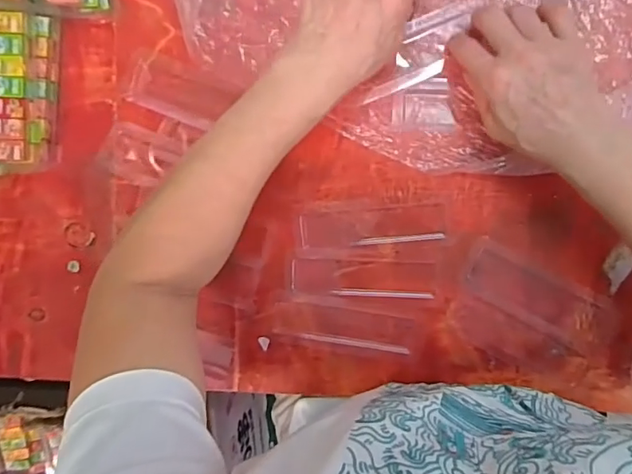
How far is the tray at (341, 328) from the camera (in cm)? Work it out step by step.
Opposite edges: (267, 316), (416, 339)
Physical size ≈ 13.3 cm
Apparent size = √((416 - 267)² + (339 - 316)²) = 151 px
Focal length ≈ 520 px
Distance from the camera = focal length × physical size / apparent size = 520 × 13.3 / 151 = 45.8 cm
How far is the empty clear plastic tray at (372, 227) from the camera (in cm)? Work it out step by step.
Opposite edges: (299, 228), (446, 221)
Physical size ≈ 12.8 cm
Apparent size = √((446 - 299)² + (228 - 221)²) = 147 px
Distance from the camera = focal length × physical size / apparent size = 520 × 12.8 / 147 = 45.3 cm
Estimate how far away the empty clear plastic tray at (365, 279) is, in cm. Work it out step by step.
Opposite edges: (290, 275), (438, 282)
Physical size ≈ 12.8 cm
Apparent size = √((438 - 290)² + (282 - 275)²) = 148 px
Distance from the camera = focal length × physical size / apparent size = 520 × 12.8 / 148 = 45.0 cm
